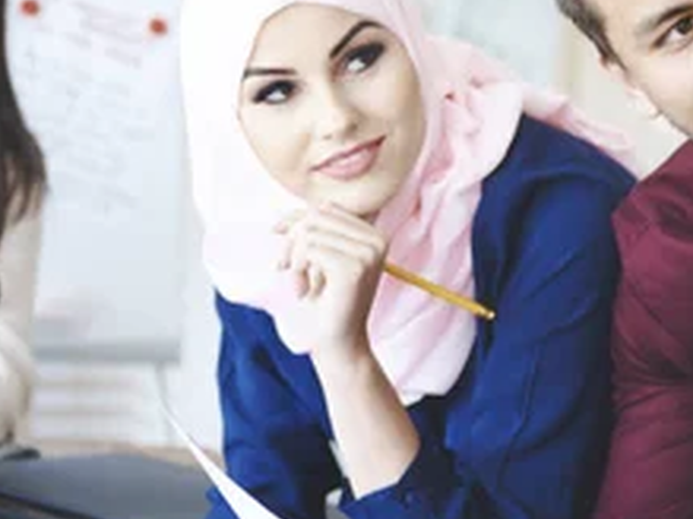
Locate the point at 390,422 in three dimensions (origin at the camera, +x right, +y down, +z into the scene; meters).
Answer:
(0.03, 0.13, 1.54)

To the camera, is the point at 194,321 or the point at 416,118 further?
the point at 194,321

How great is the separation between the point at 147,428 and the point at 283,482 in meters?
2.09

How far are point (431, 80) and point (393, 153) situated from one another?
0.10m

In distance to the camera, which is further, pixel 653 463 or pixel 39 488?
pixel 39 488

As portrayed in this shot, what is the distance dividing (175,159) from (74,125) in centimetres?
20

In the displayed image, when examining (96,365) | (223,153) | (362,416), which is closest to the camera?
(362,416)

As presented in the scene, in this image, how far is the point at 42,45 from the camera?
148 inches

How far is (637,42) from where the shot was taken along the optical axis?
153 cm

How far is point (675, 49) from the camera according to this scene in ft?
4.97

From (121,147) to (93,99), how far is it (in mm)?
102

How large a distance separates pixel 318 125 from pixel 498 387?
0.89ft

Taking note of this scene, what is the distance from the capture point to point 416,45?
1762 millimetres

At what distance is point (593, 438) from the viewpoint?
1609mm

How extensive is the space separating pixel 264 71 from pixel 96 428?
87.6 inches

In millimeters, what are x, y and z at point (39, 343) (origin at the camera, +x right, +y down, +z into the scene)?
(-569, 157, 3784)

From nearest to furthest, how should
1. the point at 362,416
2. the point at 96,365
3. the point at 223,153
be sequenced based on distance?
the point at 362,416 → the point at 223,153 → the point at 96,365

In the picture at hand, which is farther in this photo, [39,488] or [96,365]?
[96,365]

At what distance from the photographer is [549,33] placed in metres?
4.07

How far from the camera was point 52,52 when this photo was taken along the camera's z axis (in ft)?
12.3

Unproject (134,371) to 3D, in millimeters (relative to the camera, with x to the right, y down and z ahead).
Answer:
(-401, 214, 3845)

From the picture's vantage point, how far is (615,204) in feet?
5.62

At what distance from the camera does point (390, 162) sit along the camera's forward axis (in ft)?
5.56
